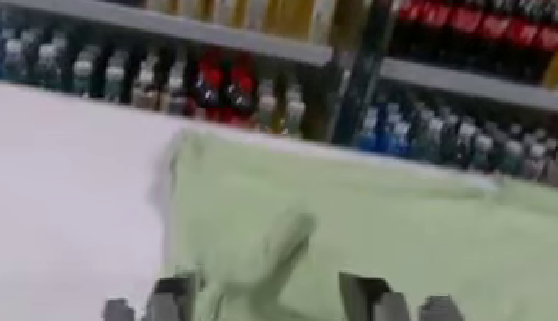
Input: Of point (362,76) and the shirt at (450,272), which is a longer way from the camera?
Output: Point (362,76)
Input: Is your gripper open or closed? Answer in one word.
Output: Open
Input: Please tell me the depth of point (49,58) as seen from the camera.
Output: 116.7 centimetres
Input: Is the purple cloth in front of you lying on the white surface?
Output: The cloth is pale green, not purple.
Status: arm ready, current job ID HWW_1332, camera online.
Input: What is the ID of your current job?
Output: My current job ID is HWW_1332.
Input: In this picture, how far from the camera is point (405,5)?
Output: 121.2 centimetres
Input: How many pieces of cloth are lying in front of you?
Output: Just one.
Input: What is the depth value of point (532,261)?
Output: 45.1 centimetres
